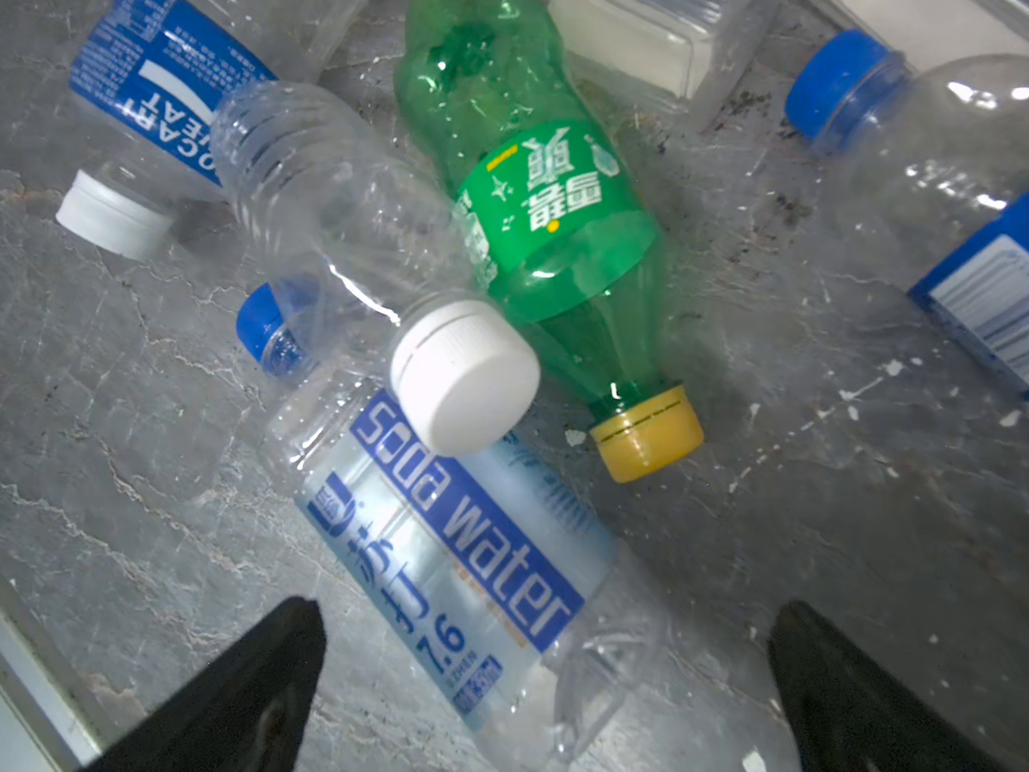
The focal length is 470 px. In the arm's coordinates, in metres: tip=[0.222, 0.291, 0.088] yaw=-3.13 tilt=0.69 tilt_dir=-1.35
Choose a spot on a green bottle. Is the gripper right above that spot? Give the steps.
Green bottle: pixel (535, 199)
Where the gripper would land: (555, 593)
Error right in the picture ≈ -0.004 m
Error up in the picture ≈ 0.094 m
Picture right, in the arm's axes = (cos(yaw), sin(yaw)) = (cos(-3.13), sin(-3.13)) = (-1.000, -0.012)
Picture up, in the arm's axes = (-sin(yaw), cos(yaw)) = (0.012, -1.000)
Move = error right · picture right + error up · picture up = -0.004 · (-1.000, -0.012) + 0.094 · (0.012, -1.000) = (0.005, -0.094) m
Goal = tip + move = (0.222, 0.291) + (0.005, -0.094) = (0.227, 0.197) m
Distance to move = √(0.005² + (-0.094)²) = 0.094 m
Lined up (within 0.02 m)? 0.094 ≥ 0.02, so no
